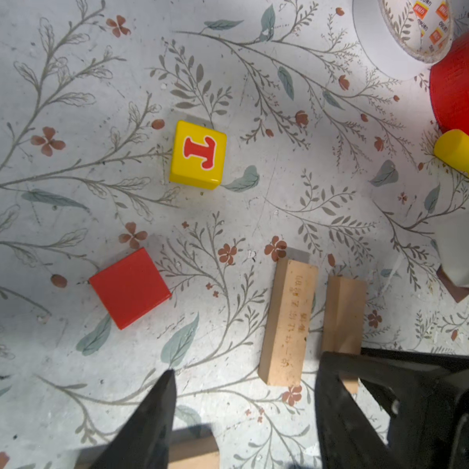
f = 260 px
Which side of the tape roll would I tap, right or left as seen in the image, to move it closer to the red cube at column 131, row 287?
right
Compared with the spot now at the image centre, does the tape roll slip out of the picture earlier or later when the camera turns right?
later
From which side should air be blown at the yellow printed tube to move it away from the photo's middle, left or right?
left
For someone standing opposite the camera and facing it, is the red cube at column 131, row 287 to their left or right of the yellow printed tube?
right
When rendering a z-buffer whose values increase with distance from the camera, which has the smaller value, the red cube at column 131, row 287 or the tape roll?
the red cube
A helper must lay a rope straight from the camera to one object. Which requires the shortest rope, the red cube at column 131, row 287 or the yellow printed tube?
the red cube
